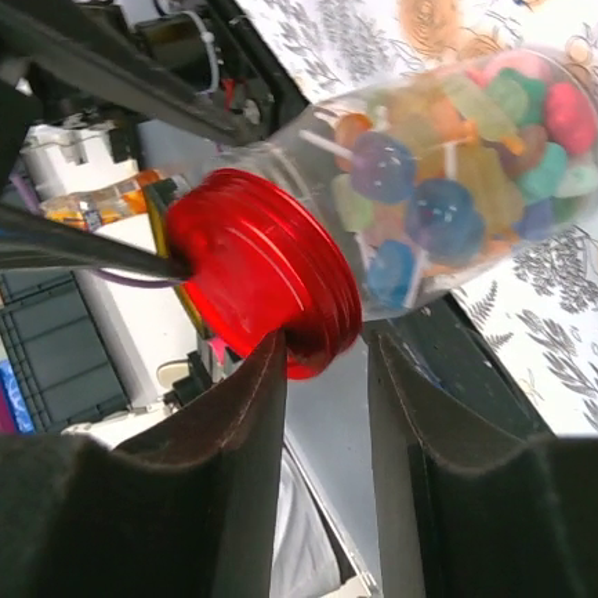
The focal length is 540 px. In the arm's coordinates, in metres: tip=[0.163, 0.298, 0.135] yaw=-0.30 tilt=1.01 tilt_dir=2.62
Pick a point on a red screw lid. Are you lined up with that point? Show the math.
Red screw lid: at (271, 272)
Spot straight below the gripper: (398, 310)
Offset right in the picture ≈ -0.012 m
Offset up in the picture ≈ 0.021 m
Picture right, in the arm's axes = (cos(yaw), sin(yaw)) = (cos(-0.30), sin(-0.30)) = (0.955, -0.296)
Picture up, in the arm's axes = (-sin(yaw), cos(yaw)) = (0.296, 0.955)
Move = offset right × picture right + offset up × picture up = -0.012 × (0.955, -0.296) + 0.021 × (0.296, 0.955) = (-0.005, 0.024) m
Goal = tip + move = (0.163, 0.298) + (-0.005, 0.024) = (0.158, 0.322) m
Length of the move = √((-0.005)² + 0.024²) = 0.025 m
Lined up (within 0.02 m)? 0.025 ≥ 0.02, so no
